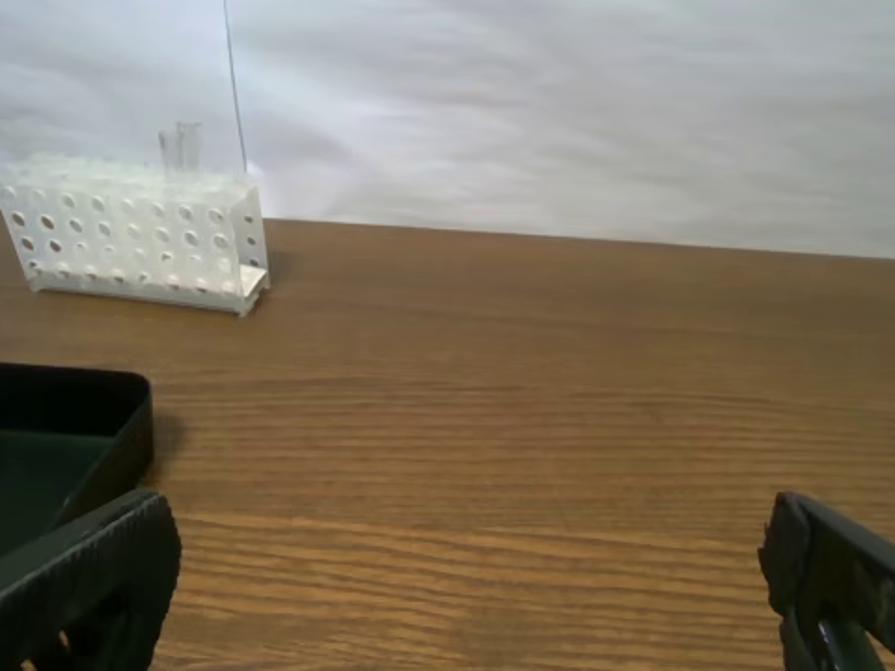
**For the tube to end up horizontally centred in the image, which way sideways does it need to move?**
right

**Is the width of the rack located at [135, 235] under 2in? True or false?**
False

